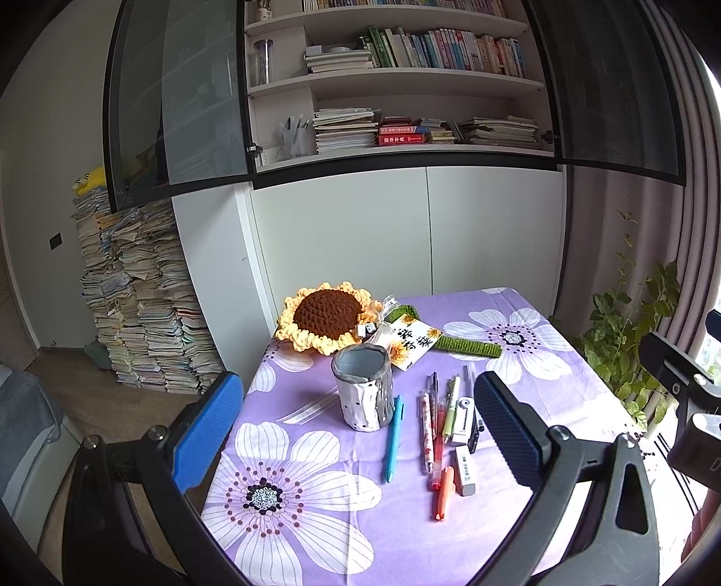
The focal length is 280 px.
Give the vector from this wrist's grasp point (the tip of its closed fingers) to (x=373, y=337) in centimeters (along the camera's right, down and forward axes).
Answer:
(1.9, 3.4, 30.8)

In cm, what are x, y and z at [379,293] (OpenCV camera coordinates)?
(5.4, -0.3, 88.6)

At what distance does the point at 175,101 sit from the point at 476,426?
40.28 inches

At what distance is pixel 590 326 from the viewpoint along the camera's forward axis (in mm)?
754

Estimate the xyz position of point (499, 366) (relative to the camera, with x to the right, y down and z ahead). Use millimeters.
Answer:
(225, 118, 406)

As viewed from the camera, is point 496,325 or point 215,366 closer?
point 496,325

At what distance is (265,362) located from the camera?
48.7 centimetres

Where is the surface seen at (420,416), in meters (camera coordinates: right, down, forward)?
(0.079, 0.165, 0.342)

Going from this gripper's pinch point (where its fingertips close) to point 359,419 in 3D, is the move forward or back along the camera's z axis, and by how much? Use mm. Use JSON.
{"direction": "forward", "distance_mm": 190}

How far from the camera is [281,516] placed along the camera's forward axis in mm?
218

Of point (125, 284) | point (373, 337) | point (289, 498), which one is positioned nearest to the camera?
point (289, 498)

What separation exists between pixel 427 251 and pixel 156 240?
96.3 cm

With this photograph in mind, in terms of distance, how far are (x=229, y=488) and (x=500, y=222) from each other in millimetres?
940

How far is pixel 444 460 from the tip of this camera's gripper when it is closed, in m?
0.235

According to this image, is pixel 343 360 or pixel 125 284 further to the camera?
pixel 125 284

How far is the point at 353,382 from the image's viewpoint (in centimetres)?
29.0

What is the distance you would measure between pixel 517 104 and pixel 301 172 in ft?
3.046

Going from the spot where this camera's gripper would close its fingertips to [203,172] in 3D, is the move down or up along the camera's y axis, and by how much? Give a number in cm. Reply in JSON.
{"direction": "up", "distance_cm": 32.9}

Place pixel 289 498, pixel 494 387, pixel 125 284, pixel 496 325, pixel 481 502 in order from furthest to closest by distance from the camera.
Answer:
pixel 125 284 > pixel 496 325 > pixel 289 498 > pixel 481 502 > pixel 494 387

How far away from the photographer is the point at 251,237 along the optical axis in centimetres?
77.5

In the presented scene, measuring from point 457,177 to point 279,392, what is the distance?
0.728 m

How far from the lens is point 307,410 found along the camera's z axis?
0.374 m

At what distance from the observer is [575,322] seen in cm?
84.1

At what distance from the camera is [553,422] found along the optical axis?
0.277m

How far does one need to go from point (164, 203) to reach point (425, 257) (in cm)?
91.2

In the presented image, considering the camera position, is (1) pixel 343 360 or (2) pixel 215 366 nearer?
(1) pixel 343 360

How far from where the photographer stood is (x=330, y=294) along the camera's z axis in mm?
528
